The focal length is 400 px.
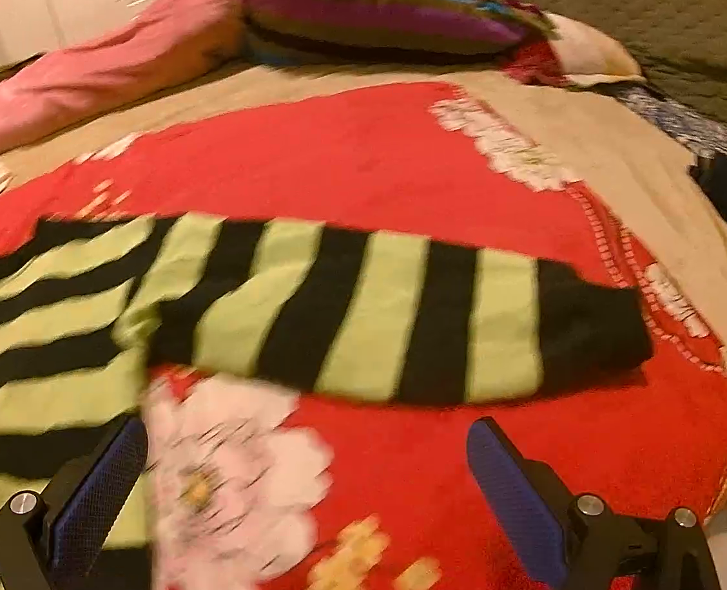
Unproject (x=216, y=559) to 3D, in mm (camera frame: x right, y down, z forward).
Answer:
(-68, 132, 154)

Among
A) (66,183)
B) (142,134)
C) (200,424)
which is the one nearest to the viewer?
(200,424)

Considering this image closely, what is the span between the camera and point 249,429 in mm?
207

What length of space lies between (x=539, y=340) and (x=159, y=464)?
23.6cm

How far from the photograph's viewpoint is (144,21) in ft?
1.93

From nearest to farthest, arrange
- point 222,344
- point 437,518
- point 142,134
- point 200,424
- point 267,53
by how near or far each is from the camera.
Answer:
1. point 437,518
2. point 200,424
3. point 222,344
4. point 142,134
5. point 267,53

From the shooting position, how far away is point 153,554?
0.15 m

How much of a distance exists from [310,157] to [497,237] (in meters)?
0.21

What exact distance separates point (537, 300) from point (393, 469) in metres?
0.14

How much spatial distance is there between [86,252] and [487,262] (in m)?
0.35

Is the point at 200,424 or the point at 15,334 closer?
the point at 200,424

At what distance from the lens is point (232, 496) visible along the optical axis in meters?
0.18

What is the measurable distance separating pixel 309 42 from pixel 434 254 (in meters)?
0.57

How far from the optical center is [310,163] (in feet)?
1.29

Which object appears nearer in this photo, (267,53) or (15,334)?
(15,334)

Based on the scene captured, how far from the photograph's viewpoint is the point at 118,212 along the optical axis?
1.158ft

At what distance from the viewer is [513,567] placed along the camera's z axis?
0.15m

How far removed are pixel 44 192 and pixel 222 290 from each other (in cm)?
37.7

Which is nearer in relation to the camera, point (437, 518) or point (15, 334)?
point (437, 518)

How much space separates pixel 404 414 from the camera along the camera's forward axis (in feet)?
0.69

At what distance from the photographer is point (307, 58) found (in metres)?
0.66

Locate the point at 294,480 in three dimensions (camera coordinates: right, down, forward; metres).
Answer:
(-0.034, 0.096, 0.185)

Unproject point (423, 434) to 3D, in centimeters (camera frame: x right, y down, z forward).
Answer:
(3.3, 7.4, 20.0)
